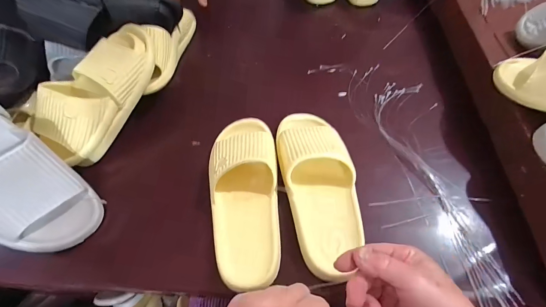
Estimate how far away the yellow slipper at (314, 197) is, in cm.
39.6
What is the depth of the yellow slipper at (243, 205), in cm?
39.0
